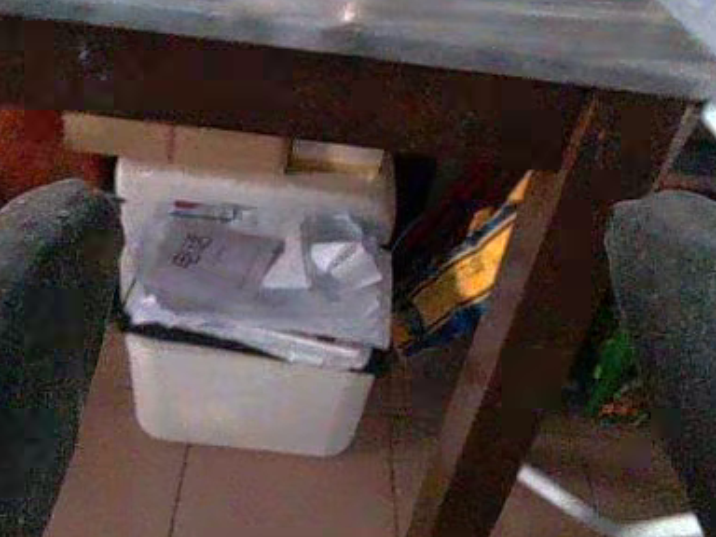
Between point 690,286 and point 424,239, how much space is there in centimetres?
103.0

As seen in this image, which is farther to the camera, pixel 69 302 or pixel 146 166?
pixel 146 166

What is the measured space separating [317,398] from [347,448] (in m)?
0.149

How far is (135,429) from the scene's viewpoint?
104.1 centimetres

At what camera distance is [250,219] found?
0.996 m

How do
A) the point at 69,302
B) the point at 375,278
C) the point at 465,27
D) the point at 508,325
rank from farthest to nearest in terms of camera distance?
the point at 375,278
the point at 508,325
the point at 465,27
the point at 69,302

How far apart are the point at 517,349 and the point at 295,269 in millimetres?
382

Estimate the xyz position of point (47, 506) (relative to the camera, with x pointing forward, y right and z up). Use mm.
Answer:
(79, -32, -25)

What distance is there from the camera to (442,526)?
0.789 meters

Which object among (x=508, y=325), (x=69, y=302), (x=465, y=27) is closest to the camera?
(x=69, y=302)

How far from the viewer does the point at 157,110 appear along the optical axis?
0.466 m

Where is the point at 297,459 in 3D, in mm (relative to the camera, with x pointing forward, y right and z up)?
(1047, -83, -257)

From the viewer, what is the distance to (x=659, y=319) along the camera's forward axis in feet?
0.299

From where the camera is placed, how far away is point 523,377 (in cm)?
63.4

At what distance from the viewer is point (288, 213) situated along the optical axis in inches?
39.62

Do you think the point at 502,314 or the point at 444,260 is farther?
the point at 444,260

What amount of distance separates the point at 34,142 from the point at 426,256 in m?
0.576

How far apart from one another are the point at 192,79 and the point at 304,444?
681 millimetres

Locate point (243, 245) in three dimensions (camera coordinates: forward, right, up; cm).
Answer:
(95.2, -14.6, 3.1)

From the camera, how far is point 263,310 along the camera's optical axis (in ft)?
2.913

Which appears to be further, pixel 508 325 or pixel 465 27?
pixel 508 325

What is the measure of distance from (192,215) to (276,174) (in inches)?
5.19

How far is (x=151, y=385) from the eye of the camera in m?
0.951
